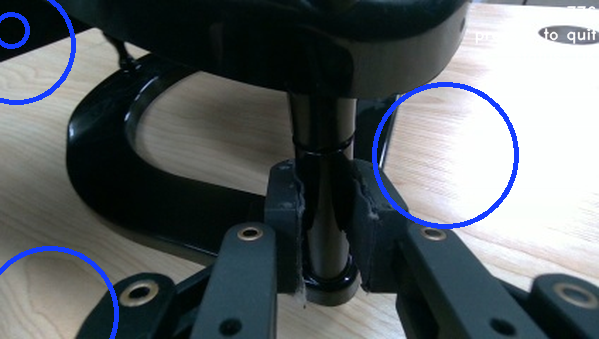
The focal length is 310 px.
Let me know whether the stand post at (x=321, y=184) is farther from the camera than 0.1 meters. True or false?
false
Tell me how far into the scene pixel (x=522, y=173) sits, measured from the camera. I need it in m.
0.169
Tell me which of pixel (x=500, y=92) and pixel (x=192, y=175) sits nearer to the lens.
pixel (x=192, y=175)
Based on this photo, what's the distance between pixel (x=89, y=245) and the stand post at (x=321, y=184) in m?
0.138
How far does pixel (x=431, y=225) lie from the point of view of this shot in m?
0.074
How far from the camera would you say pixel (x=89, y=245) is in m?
0.156
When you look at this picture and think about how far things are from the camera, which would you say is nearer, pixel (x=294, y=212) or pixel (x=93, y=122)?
pixel (x=294, y=212)
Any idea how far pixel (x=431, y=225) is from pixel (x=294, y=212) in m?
0.033
